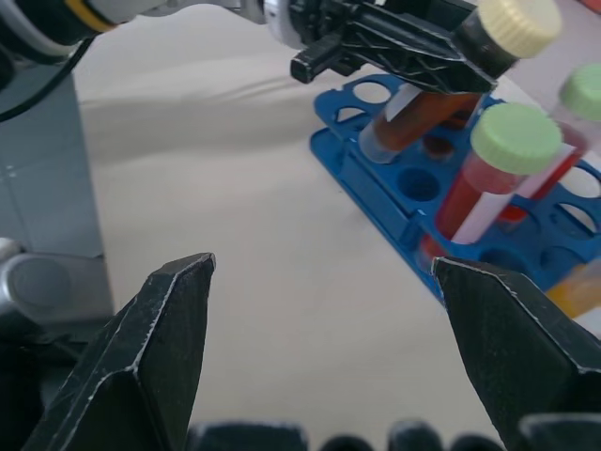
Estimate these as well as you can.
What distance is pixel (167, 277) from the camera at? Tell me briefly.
Maybe 7.6 centimetres.
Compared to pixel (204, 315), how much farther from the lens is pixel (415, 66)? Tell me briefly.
Looks like 8.2 centimetres.
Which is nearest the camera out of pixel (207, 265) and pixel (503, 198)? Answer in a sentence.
That would be pixel (207, 265).
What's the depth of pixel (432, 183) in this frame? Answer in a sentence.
The depth is 24.0 centimetres.
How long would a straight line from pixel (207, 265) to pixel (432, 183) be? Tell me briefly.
Approximately 18.4 centimetres.
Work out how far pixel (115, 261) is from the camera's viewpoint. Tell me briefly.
Depth: 24.3 centimetres.
